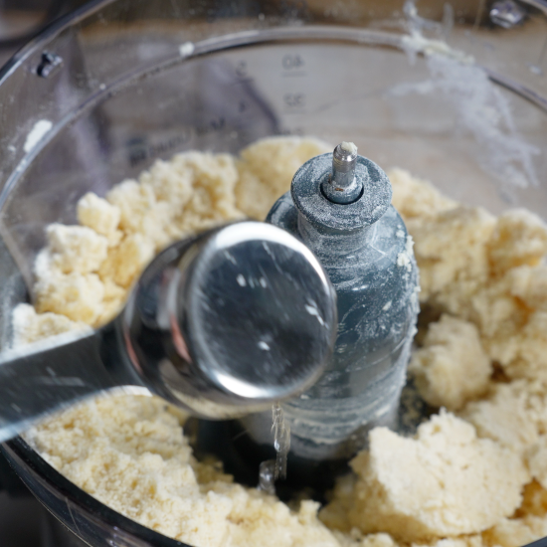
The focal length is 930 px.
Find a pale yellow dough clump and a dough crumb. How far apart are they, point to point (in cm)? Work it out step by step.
Pale yellow dough clump: pixel (435, 482), depth ≈ 27.9 cm
Dough crumb: pixel (451, 364), depth ≈ 31.0 cm
Difference in the image plane ≈ 3.4 cm
Depth difference = 31.0 - 27.9 = 3.1 cm
Total distance = √(difference in the image plane² + depth difference²) = √(3.4² + 3.1²) = 4.6 cm
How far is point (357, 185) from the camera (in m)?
0.248
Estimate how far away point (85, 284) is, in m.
0.307
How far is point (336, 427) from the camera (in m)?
0.290
